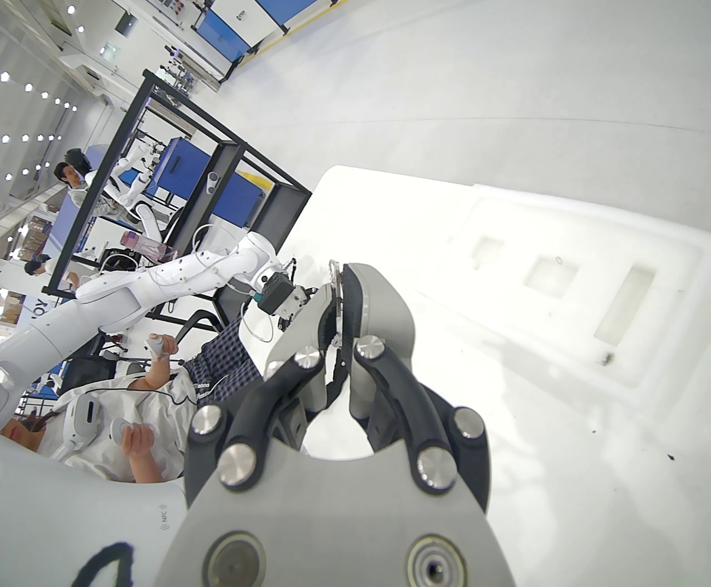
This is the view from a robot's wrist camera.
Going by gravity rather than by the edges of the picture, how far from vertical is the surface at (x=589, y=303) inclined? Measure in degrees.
Around 90 deg.
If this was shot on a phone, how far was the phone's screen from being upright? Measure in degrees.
Around 49 deg.
